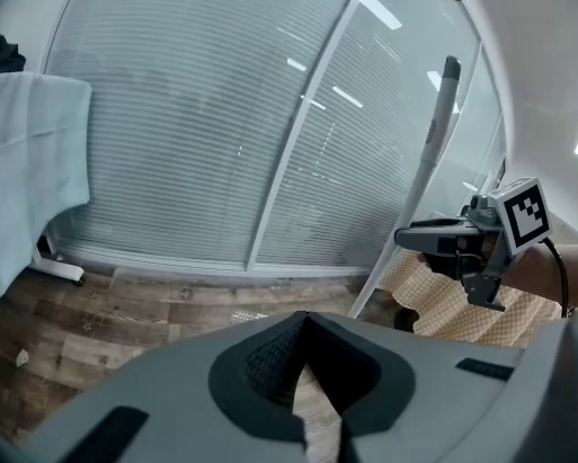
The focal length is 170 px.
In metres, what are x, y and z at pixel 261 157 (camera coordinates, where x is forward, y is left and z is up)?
(0.638, 0.109, 0.293)

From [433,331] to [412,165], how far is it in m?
0.950

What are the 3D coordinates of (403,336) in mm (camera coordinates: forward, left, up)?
(64, -54, -51)

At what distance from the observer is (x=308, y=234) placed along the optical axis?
3.057 feet

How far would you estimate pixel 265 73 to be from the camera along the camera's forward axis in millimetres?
467

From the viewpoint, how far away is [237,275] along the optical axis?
888 mm

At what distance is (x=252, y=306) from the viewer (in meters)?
0.771

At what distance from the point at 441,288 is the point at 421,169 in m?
0.688

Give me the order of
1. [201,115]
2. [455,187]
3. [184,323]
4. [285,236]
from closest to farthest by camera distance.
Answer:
[201,115], [184,323], [285,236], [455,187]

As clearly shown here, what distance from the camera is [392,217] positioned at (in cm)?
109.3

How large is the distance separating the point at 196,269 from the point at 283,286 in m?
0.473

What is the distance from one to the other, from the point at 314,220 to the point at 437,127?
77.0 cm

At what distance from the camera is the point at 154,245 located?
68.5cm

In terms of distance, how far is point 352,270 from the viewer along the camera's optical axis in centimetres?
124.6

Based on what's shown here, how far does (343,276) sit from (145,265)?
1228 millimetres

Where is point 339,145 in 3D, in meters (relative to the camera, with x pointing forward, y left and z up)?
(0.697, -0.225, 0.389)

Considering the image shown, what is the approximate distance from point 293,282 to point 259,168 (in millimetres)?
682

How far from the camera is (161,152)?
51.0 centimetres

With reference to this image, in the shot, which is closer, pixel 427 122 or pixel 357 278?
pixel 427 122

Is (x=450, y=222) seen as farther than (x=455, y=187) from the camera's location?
No

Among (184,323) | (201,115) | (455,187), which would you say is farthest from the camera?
(455,187)

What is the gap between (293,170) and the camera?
704mm

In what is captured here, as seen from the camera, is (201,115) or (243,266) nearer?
(201,115)
